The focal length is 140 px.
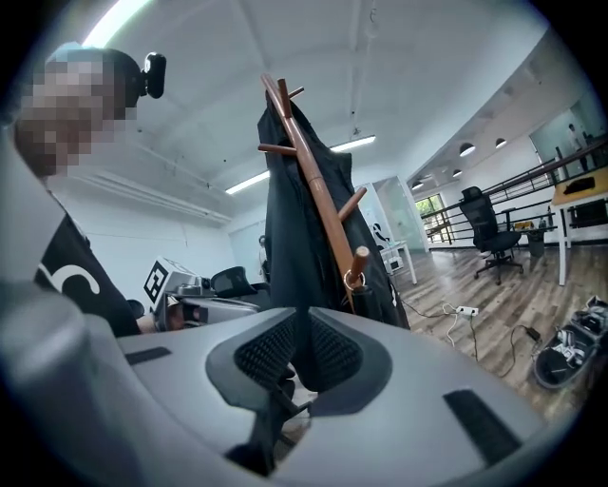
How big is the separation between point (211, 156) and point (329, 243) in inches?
144.79

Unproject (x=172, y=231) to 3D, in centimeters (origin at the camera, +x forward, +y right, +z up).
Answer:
(244.2, -280.9, 17.6)

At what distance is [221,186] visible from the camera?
3.628 meters

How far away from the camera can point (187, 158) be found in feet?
7.737

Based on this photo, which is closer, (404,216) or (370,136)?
(370,136)

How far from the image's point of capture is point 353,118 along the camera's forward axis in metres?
2.651

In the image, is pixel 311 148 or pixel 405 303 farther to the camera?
pixel 405 303

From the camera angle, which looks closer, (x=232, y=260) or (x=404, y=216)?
(x=404, y=216)

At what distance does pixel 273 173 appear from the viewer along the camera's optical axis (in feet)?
1.203

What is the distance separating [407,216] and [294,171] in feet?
14.260

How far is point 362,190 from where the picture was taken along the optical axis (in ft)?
0.895

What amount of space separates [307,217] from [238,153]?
11.732ft

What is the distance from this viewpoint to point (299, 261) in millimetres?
303

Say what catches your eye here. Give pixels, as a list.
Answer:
- small ring (353,279)

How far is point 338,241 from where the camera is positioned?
25.6 centimetres

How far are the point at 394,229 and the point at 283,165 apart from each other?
4.412m

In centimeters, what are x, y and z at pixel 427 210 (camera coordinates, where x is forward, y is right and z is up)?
(339.6, 360.2, 85.2)

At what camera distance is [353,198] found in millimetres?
271
